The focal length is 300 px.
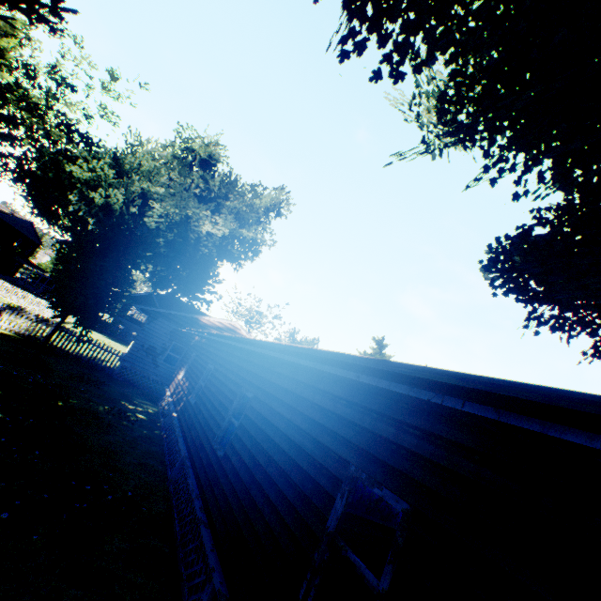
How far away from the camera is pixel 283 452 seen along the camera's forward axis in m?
5.19

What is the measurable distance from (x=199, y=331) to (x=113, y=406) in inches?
253

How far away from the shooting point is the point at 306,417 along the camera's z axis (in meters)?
5.18

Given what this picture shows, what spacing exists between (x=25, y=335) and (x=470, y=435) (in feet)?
77.3

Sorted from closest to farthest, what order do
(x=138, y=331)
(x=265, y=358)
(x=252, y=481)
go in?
(x=252, y=481) < (x=265, y=358) < (x=138, y=331)

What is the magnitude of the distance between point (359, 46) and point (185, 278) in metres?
35.3

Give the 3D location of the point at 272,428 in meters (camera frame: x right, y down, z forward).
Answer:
(-0.54, 2.51, 5.88)

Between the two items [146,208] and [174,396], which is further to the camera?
[146,208]

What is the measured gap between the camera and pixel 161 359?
1997 centimetres

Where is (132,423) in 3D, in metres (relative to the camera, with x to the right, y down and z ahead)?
(-7.01, 5.12, 12.56)

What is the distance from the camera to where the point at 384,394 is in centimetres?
376

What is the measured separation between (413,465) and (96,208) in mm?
36290

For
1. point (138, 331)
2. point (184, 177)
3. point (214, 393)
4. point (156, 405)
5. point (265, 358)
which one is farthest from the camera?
point (138, 331)

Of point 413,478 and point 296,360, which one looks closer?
point 413,478

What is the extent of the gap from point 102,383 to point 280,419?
48.5ft

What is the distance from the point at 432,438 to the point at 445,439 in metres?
0.15

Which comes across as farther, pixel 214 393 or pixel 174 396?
pixel 174 396

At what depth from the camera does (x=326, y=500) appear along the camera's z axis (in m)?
3.87

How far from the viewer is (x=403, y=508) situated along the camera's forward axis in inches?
119

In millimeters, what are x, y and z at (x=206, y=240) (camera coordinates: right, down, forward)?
(-10035, -6341, 31953)

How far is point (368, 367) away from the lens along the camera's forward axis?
2.54 metres

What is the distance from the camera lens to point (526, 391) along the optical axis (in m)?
2.52

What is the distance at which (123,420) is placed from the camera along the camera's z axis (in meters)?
12.5
